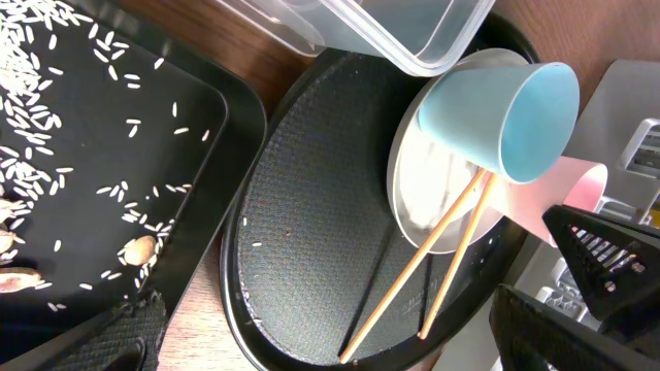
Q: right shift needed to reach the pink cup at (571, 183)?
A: Yes
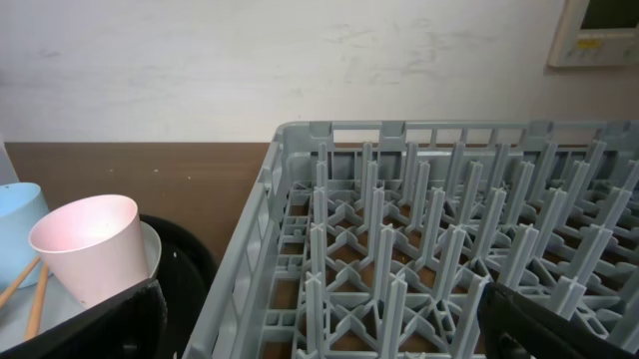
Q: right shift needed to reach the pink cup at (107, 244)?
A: No
